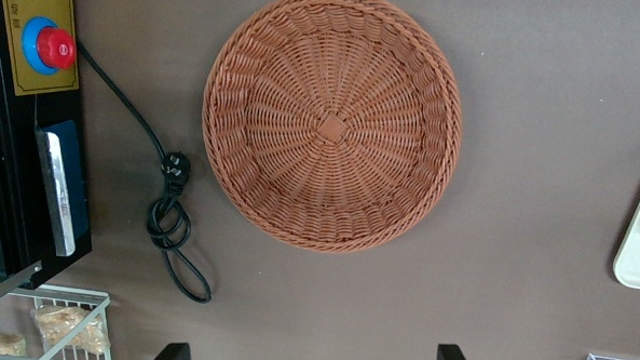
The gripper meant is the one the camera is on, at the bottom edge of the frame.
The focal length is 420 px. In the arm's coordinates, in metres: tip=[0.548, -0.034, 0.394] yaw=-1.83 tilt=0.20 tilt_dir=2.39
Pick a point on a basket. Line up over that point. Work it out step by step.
Basket: at (331, 119)
Where the gripper would land: (364, 157)
Offset right in the image ≈ -0.038 m
Offset up in the image ≈ 0.047 m
Image right, in the arm's axes = (cos(yaw), sin(yaw)) = (cos(-1.83), sin(-1.83)) = (-0.256, -0.967)
Image up, in the arm's axes = (-sin(yaw), cos(yaw)) = (0.967, -0.256)
Move = offset right × image right + offset up × image up = -0.038 × (-0.256, -0.967) + 0.047 × (0.967, -0.256) = (0.055, 0.025) m
Target = tip + move = (0.548, -0.034) + (0.055, 0.025) = (0.603, -0.009) m
Distance to move = √(0.055² + 0.025²) = 0.060 m
Lined up before the move (within 0.02 m)? 0.060 ≥ 0.02, so no
